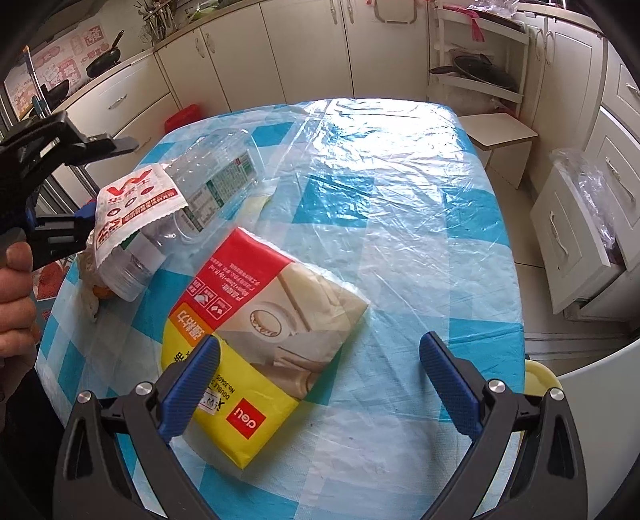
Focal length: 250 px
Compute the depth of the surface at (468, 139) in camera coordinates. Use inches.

Roughly 8.1in.

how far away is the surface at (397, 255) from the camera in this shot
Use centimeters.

Roughly 14.8cm.

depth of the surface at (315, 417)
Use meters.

Roughly 0.106m.

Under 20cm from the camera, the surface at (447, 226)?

Yes.

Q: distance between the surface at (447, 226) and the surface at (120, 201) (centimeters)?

Roughly 23.5cm.

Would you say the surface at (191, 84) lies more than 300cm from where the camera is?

No.

